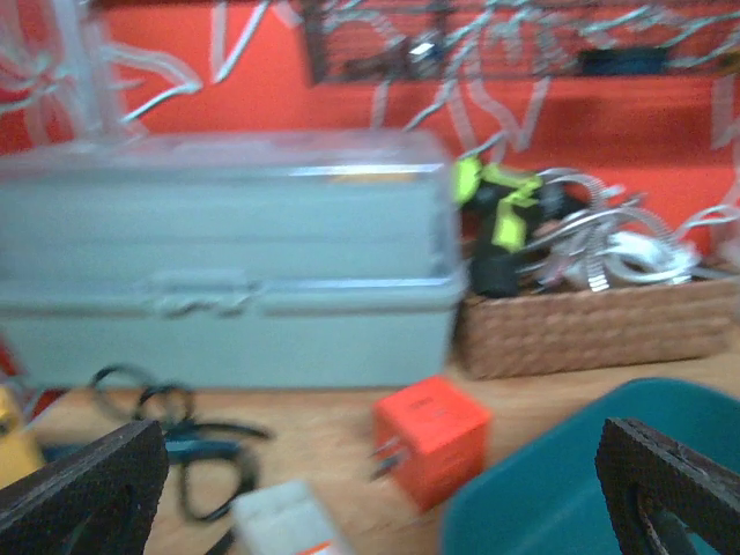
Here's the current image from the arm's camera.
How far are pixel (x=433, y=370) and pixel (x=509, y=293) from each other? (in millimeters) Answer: around 97 millimetres
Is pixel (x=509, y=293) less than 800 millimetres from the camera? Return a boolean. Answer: true
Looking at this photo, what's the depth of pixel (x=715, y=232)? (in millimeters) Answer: around 580 millimetres
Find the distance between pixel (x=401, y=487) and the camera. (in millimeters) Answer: around 314 millimetres
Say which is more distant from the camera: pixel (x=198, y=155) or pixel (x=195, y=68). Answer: pixel (x=195, y=68)
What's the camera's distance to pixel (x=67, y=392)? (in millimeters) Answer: around 429 millimetres
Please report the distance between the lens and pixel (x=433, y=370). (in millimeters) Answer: around 409 millimetres
